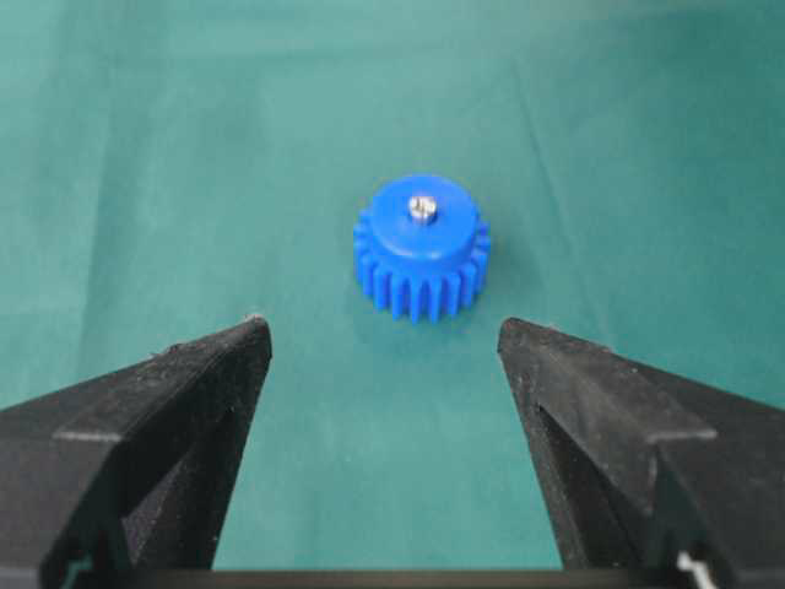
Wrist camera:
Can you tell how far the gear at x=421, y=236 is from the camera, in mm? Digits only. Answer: 357
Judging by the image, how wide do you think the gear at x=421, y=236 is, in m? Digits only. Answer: 0.063
